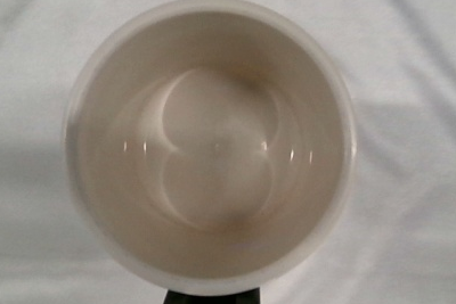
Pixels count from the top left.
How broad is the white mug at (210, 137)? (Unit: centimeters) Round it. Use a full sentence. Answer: The white mug at (210, 137) has a width of 10 cm.
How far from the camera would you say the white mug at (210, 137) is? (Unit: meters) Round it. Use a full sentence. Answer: In this image, the depth of the white mug at (210, 137) is roughly 0.20 m.
